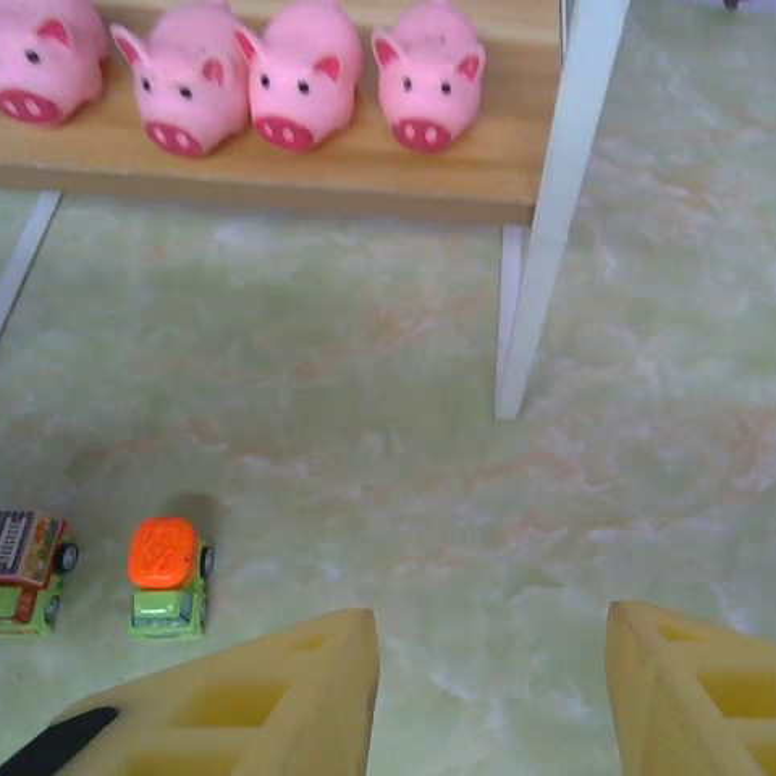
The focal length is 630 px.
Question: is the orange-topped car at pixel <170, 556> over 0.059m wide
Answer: No.

